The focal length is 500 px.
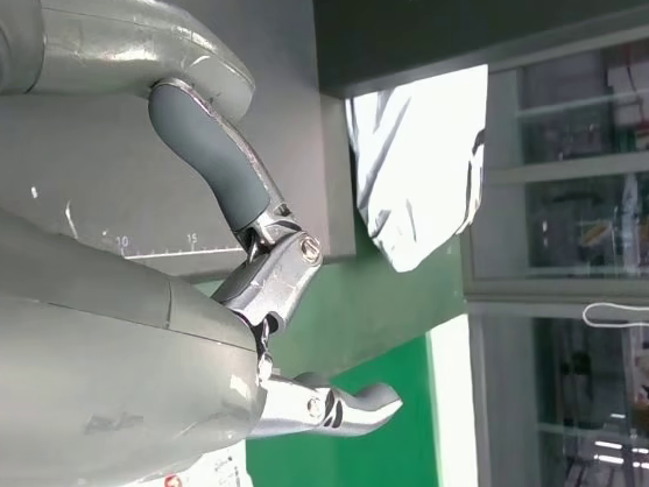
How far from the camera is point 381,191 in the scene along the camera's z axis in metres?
0.443

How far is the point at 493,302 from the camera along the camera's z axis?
214.7 centimetres

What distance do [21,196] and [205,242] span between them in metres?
0.106

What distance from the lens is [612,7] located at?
0.907 ft

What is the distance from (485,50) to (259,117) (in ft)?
0.494

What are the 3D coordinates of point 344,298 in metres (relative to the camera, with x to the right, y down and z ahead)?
(0.017, 0.048, 0.439)

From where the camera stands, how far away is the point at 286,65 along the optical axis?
0.354 meters

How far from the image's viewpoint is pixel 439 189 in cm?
51.3

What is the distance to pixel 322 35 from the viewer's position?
0.381 meters

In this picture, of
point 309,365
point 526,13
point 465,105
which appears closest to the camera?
point 526,13

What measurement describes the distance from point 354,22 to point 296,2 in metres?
0.045

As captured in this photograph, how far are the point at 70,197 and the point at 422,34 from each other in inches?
9.65

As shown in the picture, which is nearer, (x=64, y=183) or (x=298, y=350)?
(x=64, y=183)

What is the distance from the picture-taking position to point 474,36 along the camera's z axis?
0.319m

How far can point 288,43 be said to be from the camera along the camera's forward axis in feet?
1.169

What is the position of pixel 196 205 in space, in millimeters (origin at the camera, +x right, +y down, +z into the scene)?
(-74, -22, 289)

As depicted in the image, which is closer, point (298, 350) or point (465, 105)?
point (298, 350)

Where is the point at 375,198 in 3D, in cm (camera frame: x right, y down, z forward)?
(4.5, -3.9, 44.1)

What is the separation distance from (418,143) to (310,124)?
13.0cm

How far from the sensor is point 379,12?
35.5 centimetres

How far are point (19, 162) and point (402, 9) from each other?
26.1 centimetres

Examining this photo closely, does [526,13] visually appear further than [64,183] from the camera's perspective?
Yes

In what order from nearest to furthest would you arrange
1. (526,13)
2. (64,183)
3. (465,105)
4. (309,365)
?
(64,183), (526,13), (309,365), (465,105)
